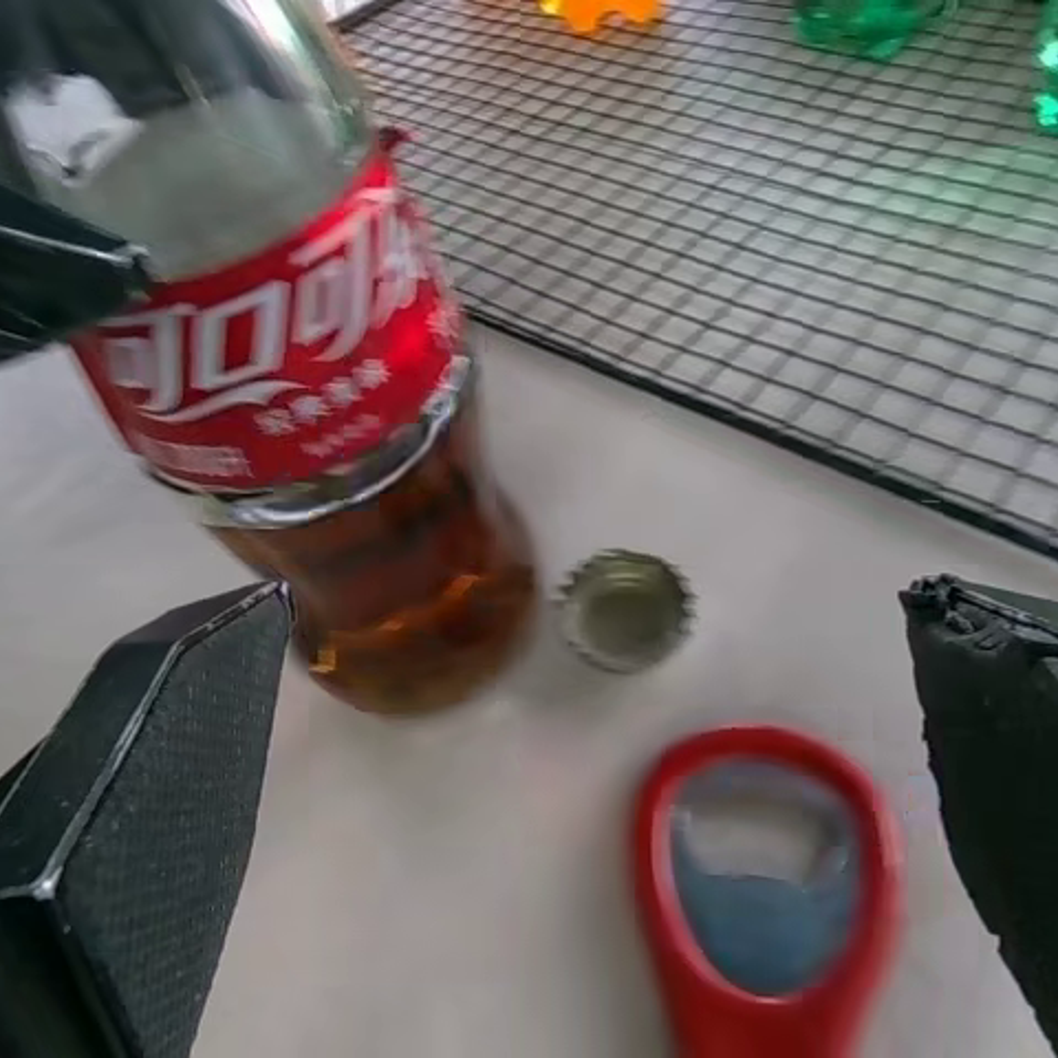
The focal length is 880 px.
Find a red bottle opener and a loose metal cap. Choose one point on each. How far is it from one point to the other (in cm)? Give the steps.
Red bottle opener: pixel (765, 893), depth ≈ 14.4 cm
Loose metal cap: pixel (622, 607), depth ≈ 18.2 cm
Offset in the image plane ≈ 4.8 cm
Depth offset = 18.2 - 14.4 = 3.8 cm
Straight-line distance = √(offset in the image plane² + depth offset²) = √(4.8² + 3.8²) = 6.1 cm
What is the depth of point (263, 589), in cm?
10.0
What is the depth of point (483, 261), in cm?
26.6
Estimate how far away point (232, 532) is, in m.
0.13
